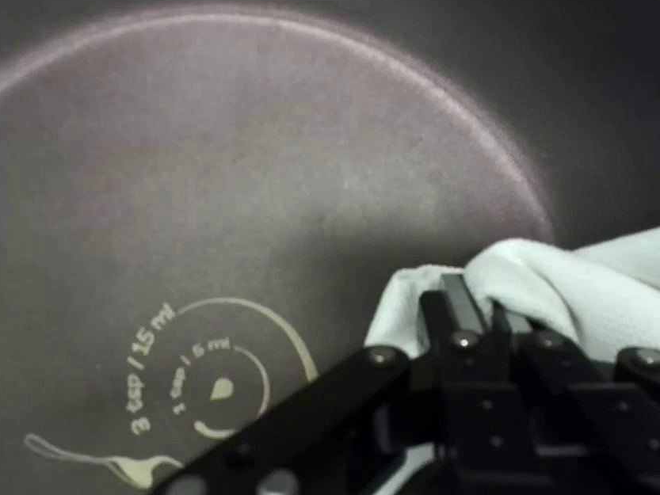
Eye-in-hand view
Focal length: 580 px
### Can you tell if the surface at 51,249 is more than 120 millimeters away from the camera?
yep

### How far from the camera would you say the surface at 186,13 is? No need to be exact.
I'd say 199 millimeters.

### the depth at the surface at 83,442? No need to be exact.
199 millimeters, roughly.

### Looking at this photo, what's the depth of the surface at 208,268? No need to be exact.
Depth: 200 millimeters.

### How far from the camera would you say the surface at 77,260 is? No need to be exact.
I'd estimate 201 millimeters.

### Camera-to-surface at 453,64 range? No need to be exact.
It's roughly 191 millimeters from the lens.

### Estimate depth: the surface at 414,103. No need to be exact.
Estimated at 196 millimeters.

### Taking depth into account, what's the distance between the surface at 414,103 and the surface at 208,268? No need to be exact.
Somewhere around 90 millimeters.

